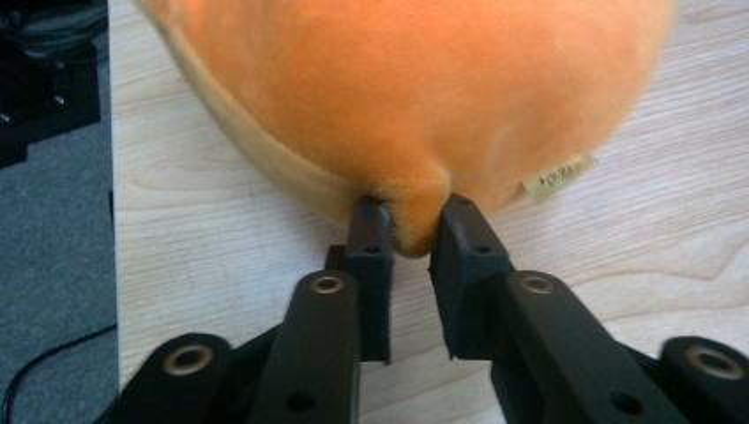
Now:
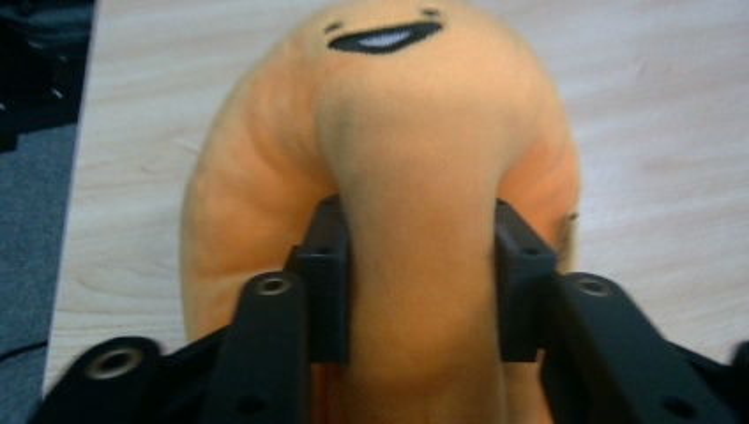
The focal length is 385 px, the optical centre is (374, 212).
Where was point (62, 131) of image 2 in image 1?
[69, 136]
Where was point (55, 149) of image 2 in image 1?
[65, 155]
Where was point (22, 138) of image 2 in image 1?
[31, 148]
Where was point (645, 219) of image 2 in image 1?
[695, 64]
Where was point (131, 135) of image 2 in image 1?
[162, 52]
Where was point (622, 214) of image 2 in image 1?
[670, 62]
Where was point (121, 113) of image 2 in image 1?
[147, 35]
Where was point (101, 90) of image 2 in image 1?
[124, 18]
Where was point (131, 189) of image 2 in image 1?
[170, 99]
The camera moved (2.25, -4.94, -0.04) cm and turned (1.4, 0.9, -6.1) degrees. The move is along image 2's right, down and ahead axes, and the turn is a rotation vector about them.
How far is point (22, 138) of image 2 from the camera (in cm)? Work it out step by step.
Same point in image 1: (31, 148)
Lens distortion: small
Without the rotation = (31, 148) rotated by (-1.4, -0.9, 6.1) degrees = (30, 120)
Parallax in y = 120 - 138 = -18 px
Pixels from centre = 120 - 212 = -92 px
Depth = (focal length * move down - pixels from centre * move ahead) / parallax = (385 * (-4.94) - (-92) * (-0.04)) / (-18) = (-1901.9 - 3.68) / (-18) = -1905.58 / (-18) = 105.9 cm
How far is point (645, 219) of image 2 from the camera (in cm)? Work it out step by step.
Same point in image 1: (695, 64)
Lens distortion: small
Without the rotation = (695, 64) rotated by (-1.4, -0.9, 6.1) degrees = (695, 110)
Parallax in y = 110 - 219 = -109 px
Pixels from centre = 110 - 212 = -102 px
Depth = (focal length * move down - pixels from centre * move ahead) / parallax = (385 * (-4.94) - (-102) * (-0.04)) / (-109) = (-1901.9 - 4.08) / (-109) = -1905.98 / (-109) = 17.5 cm
